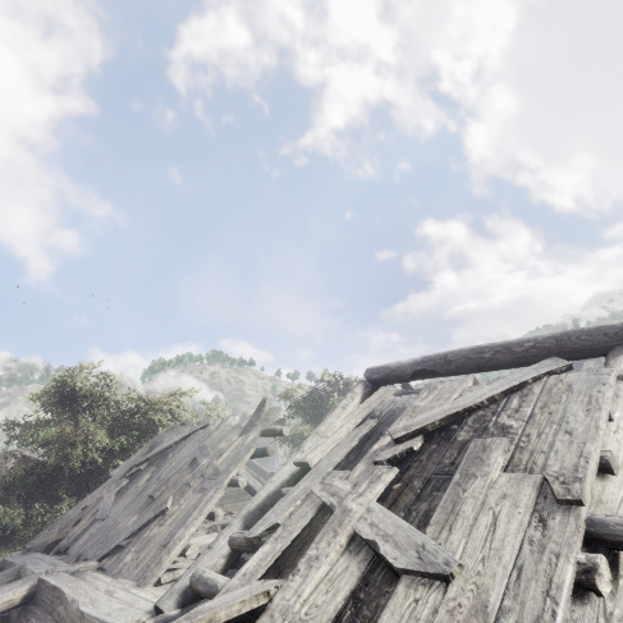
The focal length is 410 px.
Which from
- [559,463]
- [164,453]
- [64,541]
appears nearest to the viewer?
[559,463]

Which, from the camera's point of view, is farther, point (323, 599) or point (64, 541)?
point (64, 541)

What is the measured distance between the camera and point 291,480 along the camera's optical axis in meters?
6.92

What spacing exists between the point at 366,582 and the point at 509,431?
222 centimetres

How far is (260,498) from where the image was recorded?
659 centimetres

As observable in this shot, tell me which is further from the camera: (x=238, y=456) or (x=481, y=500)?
(x=238, y=456)

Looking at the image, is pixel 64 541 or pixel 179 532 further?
pixel 64 541

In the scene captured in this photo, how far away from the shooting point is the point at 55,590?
738 centimetres

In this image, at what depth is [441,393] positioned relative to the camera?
6.36m

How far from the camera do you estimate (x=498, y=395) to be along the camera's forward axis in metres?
5.37

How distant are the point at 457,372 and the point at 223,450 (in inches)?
235

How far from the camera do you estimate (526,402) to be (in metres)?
5.04

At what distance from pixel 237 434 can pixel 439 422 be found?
6561 mm

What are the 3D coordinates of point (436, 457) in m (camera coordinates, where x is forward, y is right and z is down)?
(4.85, 1.45, 1.67)

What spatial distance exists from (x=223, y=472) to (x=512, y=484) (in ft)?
22.2

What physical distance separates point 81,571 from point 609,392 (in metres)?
9.56

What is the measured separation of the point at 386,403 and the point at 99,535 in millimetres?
7930

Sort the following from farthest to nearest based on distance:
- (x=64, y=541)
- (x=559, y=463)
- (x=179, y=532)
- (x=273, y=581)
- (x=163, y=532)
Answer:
(x=64, y=541) > (x=163, y=532) > (x=179, y=532) > (x=273, y=581) > (x=559, y=463)

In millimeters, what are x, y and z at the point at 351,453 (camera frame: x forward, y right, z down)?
(5987, 566, 2005)

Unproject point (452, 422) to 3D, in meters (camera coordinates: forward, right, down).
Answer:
(5.43, 1.83, 1.44)

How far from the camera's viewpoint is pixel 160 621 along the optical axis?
16.6ft

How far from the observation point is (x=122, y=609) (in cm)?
588

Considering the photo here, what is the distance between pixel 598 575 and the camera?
282 centimetres
